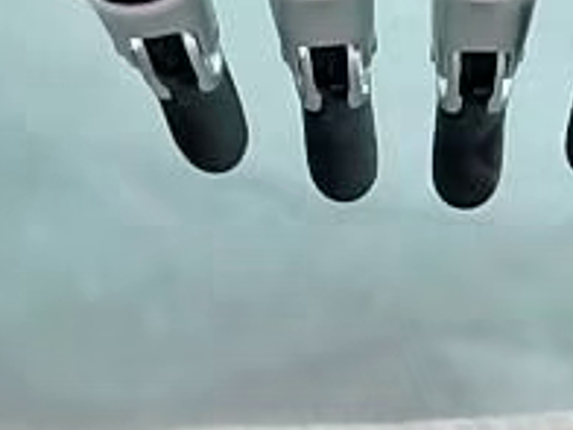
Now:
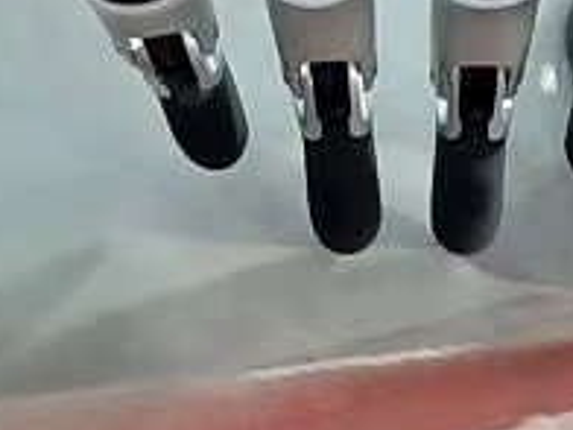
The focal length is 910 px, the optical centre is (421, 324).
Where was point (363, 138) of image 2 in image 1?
moved
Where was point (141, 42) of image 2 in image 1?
on the gripper
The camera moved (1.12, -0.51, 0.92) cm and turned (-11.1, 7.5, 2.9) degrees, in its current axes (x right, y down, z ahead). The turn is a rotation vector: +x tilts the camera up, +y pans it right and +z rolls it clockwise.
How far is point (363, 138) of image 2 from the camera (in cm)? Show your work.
Same point in image 1: it moved, so can't triangulate
Depth ≈ 16.4 cm
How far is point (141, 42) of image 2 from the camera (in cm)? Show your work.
Same point in image 1: it moves with the camera, so can't triangulate
Depth ≈ 15.1 cm
